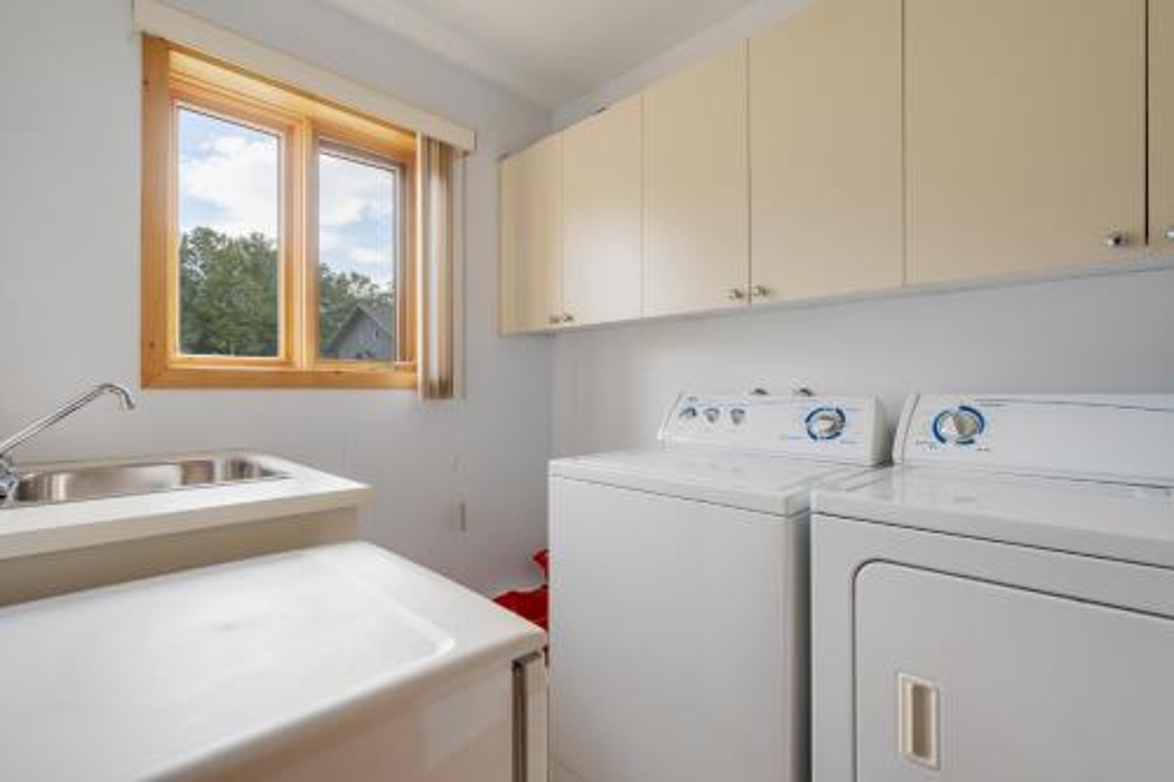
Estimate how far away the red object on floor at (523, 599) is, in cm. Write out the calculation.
Opposite edges: (543, 548), (543, 629)
True size ≈ 35.3 cm
Apparent size = 629 - 548 = 81 px
Focal length ≈ 540 px
Distance = focal length · true size / apparent size = 540 · 35.3 / 81 = 235.3 cm
